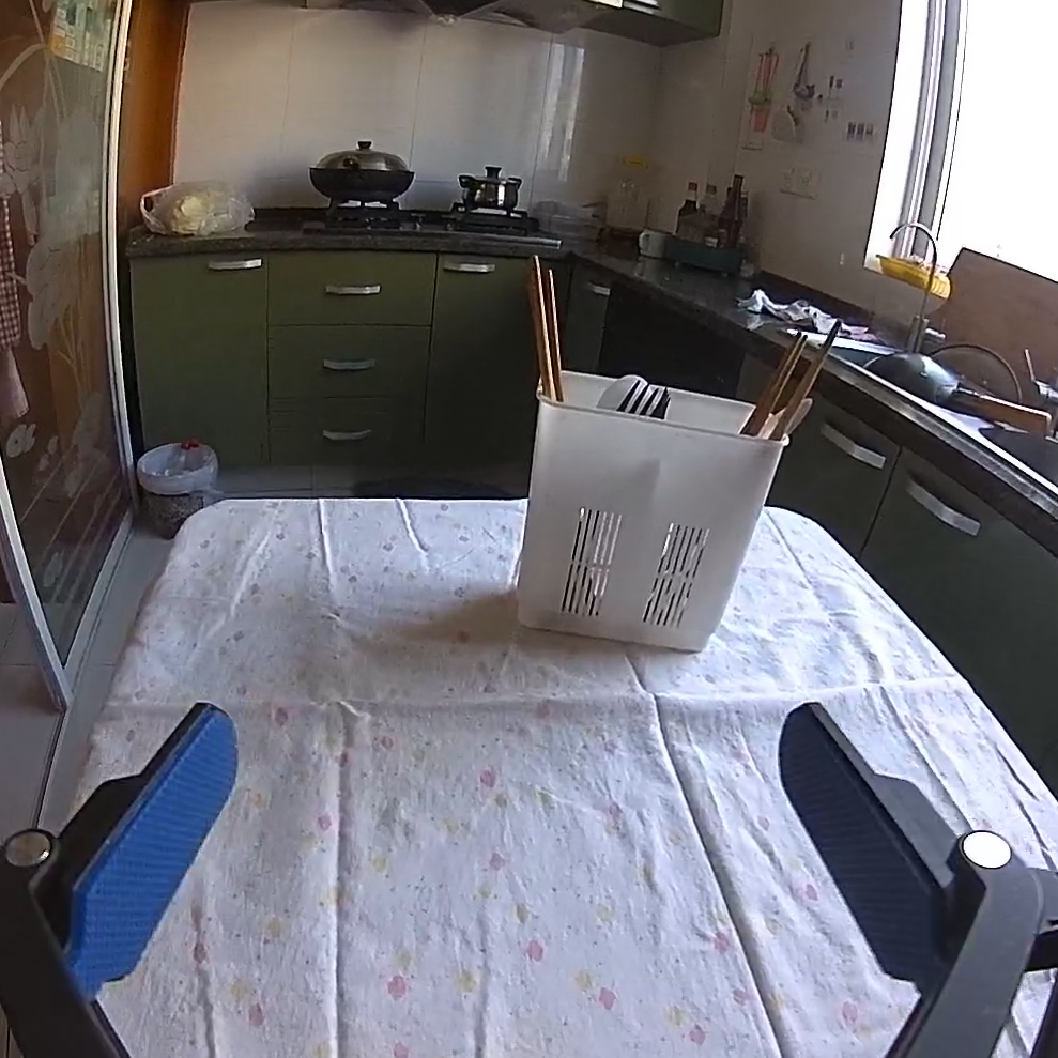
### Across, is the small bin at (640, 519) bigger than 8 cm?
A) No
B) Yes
B) Yes

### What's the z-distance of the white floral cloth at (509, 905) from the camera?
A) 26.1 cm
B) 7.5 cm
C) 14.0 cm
A) 26.1 cm

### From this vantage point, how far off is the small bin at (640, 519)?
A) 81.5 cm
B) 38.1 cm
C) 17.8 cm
B) 38.1 cm

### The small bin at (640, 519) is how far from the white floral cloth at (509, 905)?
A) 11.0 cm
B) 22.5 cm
B) 22.5 cm

